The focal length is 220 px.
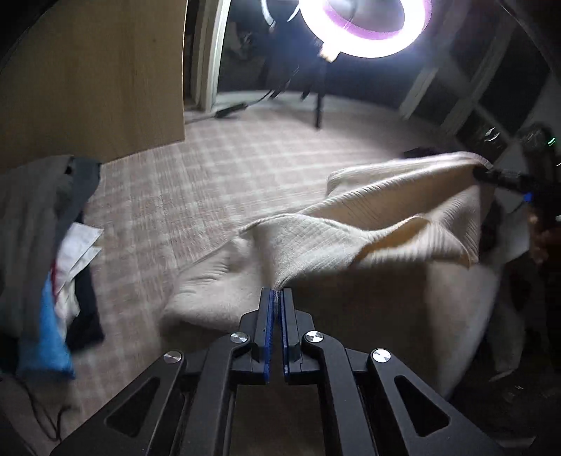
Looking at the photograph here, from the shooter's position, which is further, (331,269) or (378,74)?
(378,74)

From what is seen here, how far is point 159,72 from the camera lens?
251mm

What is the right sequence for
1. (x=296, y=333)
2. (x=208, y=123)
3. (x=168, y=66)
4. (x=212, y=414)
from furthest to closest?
(x=208, y=123) > (x=168, y=66) > (x=296, y=333) > (x=212, y=414)

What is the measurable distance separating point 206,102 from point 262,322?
0.504 meters

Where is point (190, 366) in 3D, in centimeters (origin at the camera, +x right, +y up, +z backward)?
(-3.1, -4.7, -6.3)

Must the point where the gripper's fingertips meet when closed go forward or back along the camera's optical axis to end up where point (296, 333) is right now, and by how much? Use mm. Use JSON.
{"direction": "back", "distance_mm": 48}

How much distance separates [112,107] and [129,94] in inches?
1.55

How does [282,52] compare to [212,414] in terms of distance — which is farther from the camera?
[282,52]

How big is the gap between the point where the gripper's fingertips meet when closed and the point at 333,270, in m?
0.038

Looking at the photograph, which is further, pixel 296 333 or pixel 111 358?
pixel 111 358

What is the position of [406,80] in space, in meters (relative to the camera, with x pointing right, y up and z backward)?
(0.568, 0.683, -0.636)

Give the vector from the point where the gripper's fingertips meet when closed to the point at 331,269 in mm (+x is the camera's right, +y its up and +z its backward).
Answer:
(34, 14, -3)

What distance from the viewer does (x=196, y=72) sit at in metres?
0.352

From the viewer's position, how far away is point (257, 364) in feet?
0.222

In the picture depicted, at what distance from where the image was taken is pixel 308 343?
0.073 metres

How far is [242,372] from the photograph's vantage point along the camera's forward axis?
2.48 inches

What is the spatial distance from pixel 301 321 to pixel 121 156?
0.438 m

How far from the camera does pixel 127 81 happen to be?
0.229 meters

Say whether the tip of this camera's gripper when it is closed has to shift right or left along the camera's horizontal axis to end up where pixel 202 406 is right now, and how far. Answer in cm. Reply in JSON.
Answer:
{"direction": "left", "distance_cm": 2.0}

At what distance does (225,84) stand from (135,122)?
11.04 inches

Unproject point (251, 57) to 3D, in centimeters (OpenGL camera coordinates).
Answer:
(-6.7, 45.8, -41.1)

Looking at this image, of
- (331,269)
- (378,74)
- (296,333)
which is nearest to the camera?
(296,333)

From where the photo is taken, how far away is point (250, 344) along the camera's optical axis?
75 millimetres

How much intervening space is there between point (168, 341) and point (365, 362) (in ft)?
0.669

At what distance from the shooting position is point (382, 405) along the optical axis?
4.4 centimetres

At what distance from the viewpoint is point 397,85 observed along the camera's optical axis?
65.4cm

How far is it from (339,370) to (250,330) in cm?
4.3
